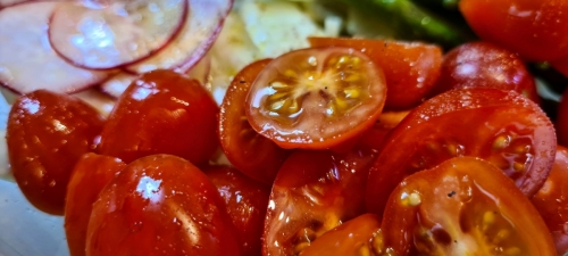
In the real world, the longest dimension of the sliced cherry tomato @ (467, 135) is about 2.9 cm.
